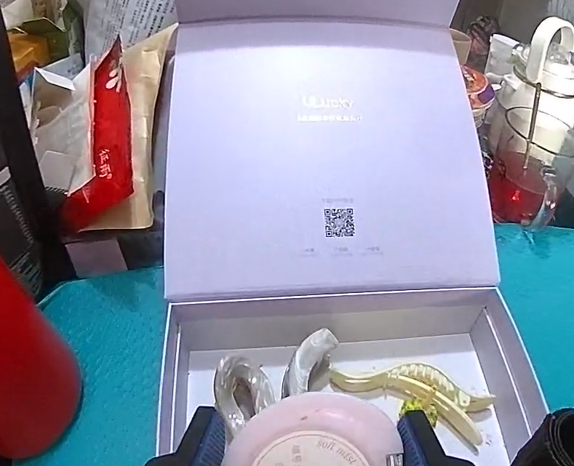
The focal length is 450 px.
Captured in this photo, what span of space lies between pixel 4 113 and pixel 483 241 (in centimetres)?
33.7

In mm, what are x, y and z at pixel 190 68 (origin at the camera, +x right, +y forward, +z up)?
(-72, 315, 125)

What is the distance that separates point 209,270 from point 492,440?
0.723 ft

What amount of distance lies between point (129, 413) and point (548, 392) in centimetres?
30.7

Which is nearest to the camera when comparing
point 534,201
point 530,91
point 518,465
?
point 518,465

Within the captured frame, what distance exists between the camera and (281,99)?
309mm

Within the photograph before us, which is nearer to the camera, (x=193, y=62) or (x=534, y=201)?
(x=193, y=62)

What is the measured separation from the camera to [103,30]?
0.416 metres

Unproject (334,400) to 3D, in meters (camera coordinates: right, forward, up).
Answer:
(0.012, 0.110, -0.044)

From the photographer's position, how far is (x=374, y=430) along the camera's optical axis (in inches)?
4.12

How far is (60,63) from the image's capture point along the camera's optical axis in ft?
1.409

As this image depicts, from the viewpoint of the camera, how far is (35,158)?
0.284 m

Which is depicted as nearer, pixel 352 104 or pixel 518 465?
pixel 518 465

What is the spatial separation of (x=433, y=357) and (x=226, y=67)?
26.2 cm

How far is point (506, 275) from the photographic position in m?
0.354

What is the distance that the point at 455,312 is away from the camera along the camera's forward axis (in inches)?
11.67

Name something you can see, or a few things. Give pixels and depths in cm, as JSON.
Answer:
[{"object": "open white box", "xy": [514, 369], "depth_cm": 25.3}]

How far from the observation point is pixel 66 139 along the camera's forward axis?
30.8 cm
